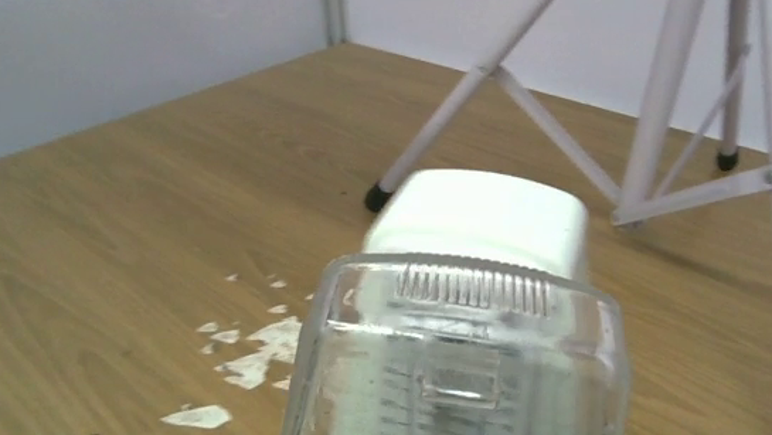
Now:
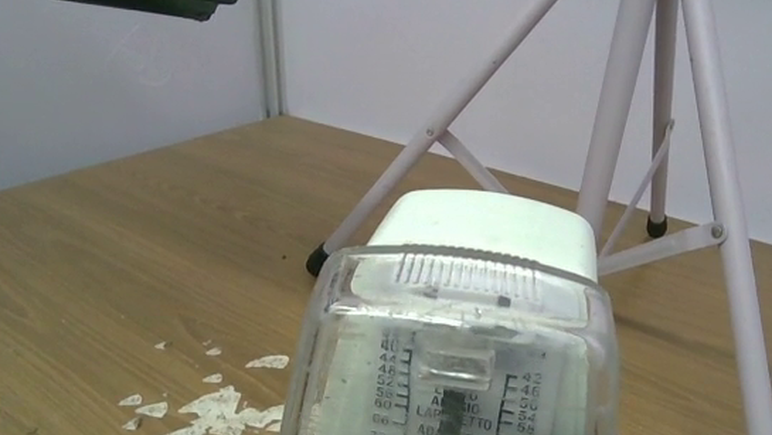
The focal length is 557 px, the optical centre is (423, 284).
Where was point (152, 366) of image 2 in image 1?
[224, 296]
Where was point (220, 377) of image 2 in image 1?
[284, 308]
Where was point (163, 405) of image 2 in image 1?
[235, 333]
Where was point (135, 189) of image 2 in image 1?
[205, 125]
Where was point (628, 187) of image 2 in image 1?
[695, 115]
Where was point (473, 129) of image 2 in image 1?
[537, 54]
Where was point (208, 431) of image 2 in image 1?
[274, 357]
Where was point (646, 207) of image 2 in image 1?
[717, 136]
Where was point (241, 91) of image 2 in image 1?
[303, 19]
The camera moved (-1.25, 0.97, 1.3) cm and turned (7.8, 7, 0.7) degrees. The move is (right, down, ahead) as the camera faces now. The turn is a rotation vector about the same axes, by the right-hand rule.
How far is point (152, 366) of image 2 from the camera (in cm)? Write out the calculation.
Same point in image 1: (224, 296)
Lens distortion: small
Without the rotation = (224, 296) rotated by (-7.8, -7, -0.7) degrees = (141, 378)
Parallax in y = 378 - 366 = 12 px
Pixels from centre = 378 - 284 = 94 px
Depth = (focal length * move down - pixels from centre * move ahead) / parallax = (557 * 0.97 - 94 * 1.3) / 12 = (540.29 - 122.2) / 12 = 418.09 / 12 = 34.8 cm
